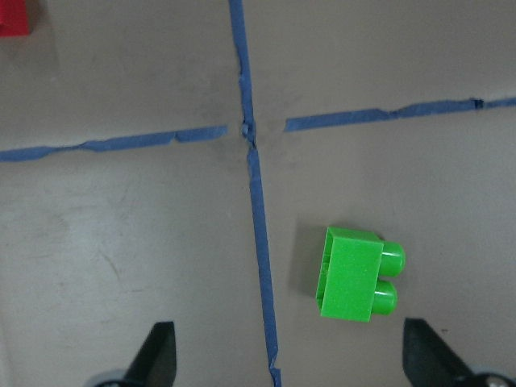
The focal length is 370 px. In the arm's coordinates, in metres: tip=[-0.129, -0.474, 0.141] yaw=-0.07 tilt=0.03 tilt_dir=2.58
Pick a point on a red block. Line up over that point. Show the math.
Red block: at (13, 14)
Going straight down, the gripper lands at: (280, 245)
Gap right in the picture ~ -0.191 m
Gap up in the picture ~ 0.182 m
Picture right, in the arm's axes = (cos(yaw), sin(yaw)) = (cos(-0.07), sin(-0.07)) = (0.998, -0.070)
Picture up, in the arm's axes = (-sin(yaw), cos(yaw)) = (0.070, 0.998)
Move = gap right * picture right + gap up * picture up = -0.191 * (0.998, -0.070) + 0.182 * (0.070, 0.998) = (-0.178, 0.195) m
Target = tip + move = (-0.129, -0.474) + (-0.178, 0.195) = (-0.307, -0.279) m
Length of the move = sqrt((-0.178)**2 + 0.195**2) = 0.264 m
Already lined up (within 0.02 m)? 0.264 >= 0.02, so no
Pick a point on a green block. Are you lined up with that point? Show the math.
Green block: at (351, 293)
Going straight down, the gripper lands at: (280, 245)
Gap right in the picture ~ 0.052 m
Gap up in the picture ~ -0.029 m
Picture right, in the arm's axes = (cos(yaw), sin(yaw)) = (cos(-0.07), sin(-0.07)) = (0.998, -0.070)
Picture up, in the arm's axes = (-sin(yaw), cos(yaw)) = (0.070, 0.998)
Move = gap right * picture right + gap up * picture up = 0.052 * (0.998, -0.070) + (-0.029) * (0.070, 0.998) = (0.050, -0.033) m
Target = tip + move = (-0.129, -0.474) + (0.050, -0.033) = (-0.079, -0.507) m
Length of the move = sqrt(0.050**2 + (-0.033)**2) = 0.060 m
Lined up (within 0.02 m)? 0.060 >= 0.02, so no
